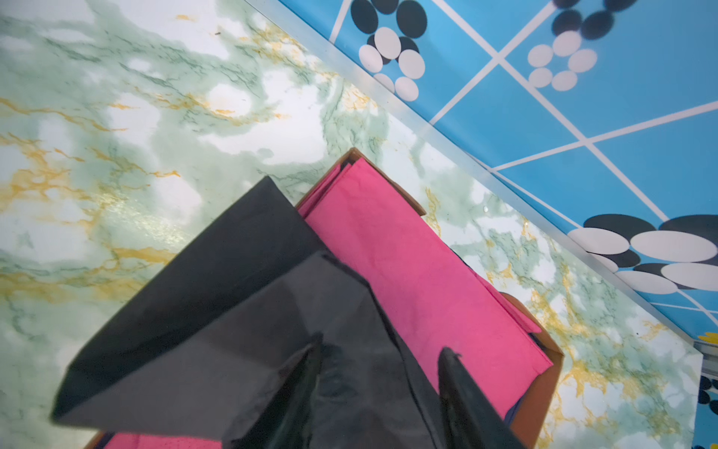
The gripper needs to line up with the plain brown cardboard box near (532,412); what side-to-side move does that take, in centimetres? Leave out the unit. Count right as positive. +11.5
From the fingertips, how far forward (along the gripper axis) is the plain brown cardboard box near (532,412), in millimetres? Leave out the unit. 44
